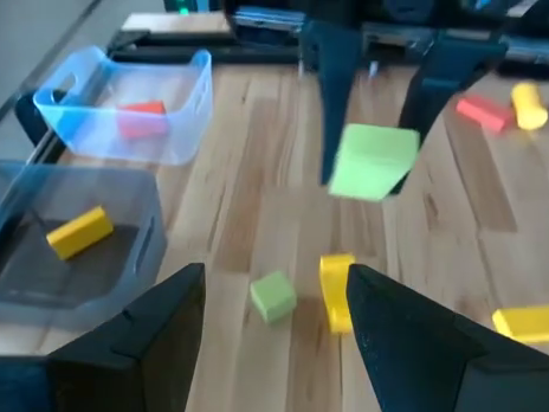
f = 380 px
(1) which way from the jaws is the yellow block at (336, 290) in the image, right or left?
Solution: Right
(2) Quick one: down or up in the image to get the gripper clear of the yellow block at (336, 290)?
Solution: Up
